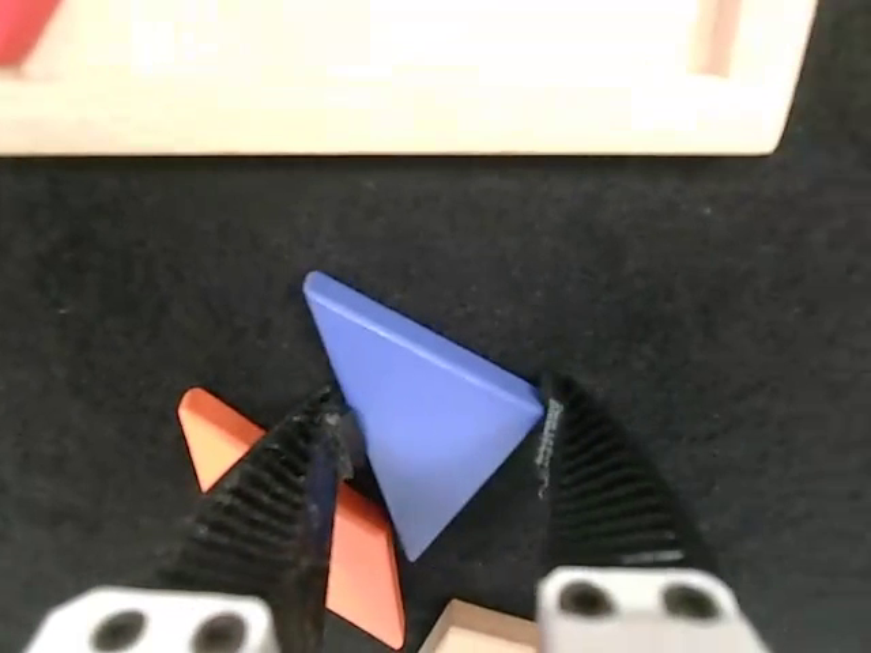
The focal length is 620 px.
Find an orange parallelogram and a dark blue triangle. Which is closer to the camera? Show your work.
Orange parallelogram: pixel (364, 595), depth ≈ 14.1 cm
Dark blue triangle: pixel (442, 415), depth ≈ 11.5 cm
Comparison: 11.5 < 14.1
Closer: dark blue triangle
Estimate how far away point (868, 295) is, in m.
0.112
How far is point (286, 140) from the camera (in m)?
0.095
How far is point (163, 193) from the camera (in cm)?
10.2
